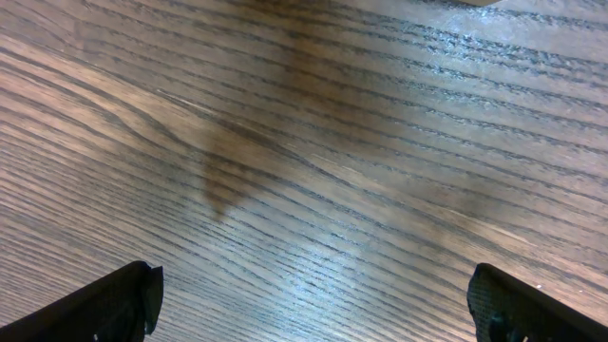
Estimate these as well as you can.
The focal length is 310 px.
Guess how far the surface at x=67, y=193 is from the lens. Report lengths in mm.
125 mm
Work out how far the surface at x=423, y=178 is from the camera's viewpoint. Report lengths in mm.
106 mm
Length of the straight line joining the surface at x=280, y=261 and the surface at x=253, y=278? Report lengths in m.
0.015 m
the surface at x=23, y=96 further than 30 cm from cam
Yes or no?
no
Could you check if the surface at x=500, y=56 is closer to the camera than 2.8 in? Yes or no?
no
